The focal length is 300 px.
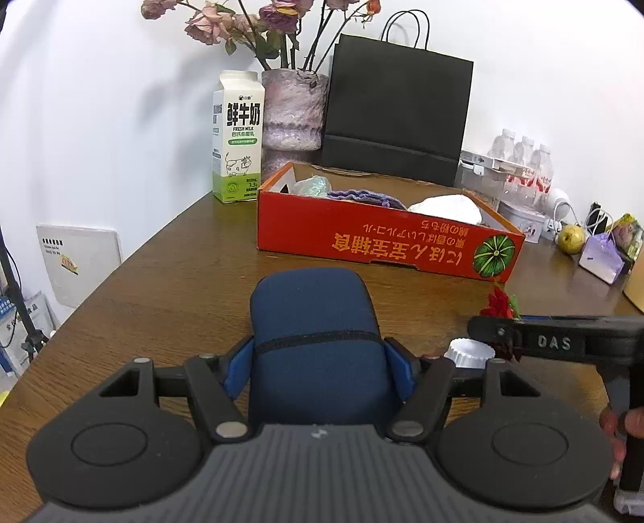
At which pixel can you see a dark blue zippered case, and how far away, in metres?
[314, 342], 0.134 metres

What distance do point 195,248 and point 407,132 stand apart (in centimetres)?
40.4

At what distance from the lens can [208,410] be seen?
0.066m

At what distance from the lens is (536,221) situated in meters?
0.522

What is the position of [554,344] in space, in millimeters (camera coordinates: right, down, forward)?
(133, 43, 128)

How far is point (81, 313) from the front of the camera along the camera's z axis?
0.205m

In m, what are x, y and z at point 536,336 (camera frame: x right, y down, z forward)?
(0.127, 0.041, 0.141)

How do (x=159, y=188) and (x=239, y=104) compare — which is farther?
(x=159, y=188)

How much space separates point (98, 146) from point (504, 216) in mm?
1018

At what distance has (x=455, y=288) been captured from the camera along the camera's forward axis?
1.057 ft

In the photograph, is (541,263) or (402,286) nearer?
(402,286)

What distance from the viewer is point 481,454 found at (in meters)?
0.046

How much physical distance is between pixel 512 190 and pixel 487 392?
0.679m

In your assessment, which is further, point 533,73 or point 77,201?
point 77,201

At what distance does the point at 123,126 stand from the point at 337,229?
656 millimetres

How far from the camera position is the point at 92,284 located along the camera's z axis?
786 millimetres

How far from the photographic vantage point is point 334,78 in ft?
1.483

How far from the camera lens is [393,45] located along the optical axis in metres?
0.418
